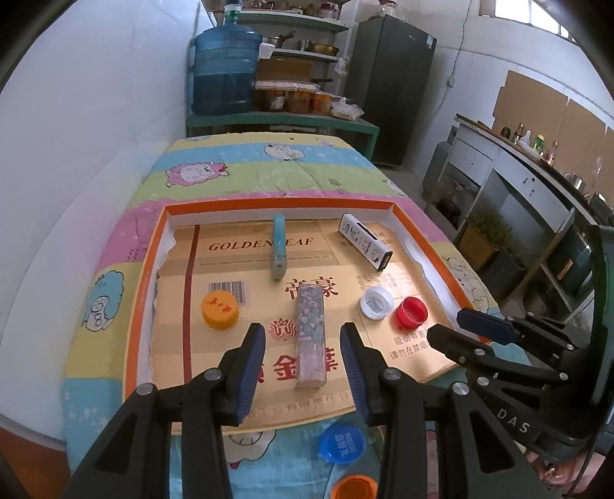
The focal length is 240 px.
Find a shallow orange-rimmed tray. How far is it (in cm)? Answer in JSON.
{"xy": [132, 334], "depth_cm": 12.9}
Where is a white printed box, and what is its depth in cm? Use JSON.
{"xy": [367, 242], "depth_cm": 24.8}
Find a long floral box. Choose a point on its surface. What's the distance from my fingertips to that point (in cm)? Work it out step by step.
Where the fingertips would meet: at (303, 329), depth: about 13.1 cm
Long floral box: at (310, 319), depth: about 17.2 cm
Ahead = object depth - fingertip depth = 17.2 - 13.1 = 4.1 cm
Right of the fingertips: about 0.5 cm
Down from the fingertips: about 0.3 cm
Straight-line distance = sqrt(ahead^2 + right^2 + down^2) = sqrt(4.1^2 + 0.5^2 + 0.3^2) = 4.1 cm
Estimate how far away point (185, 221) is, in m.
0.248
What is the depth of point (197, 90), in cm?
64.5
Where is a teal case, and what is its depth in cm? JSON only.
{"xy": [279, 246], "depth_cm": 21.3}
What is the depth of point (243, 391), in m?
0.075
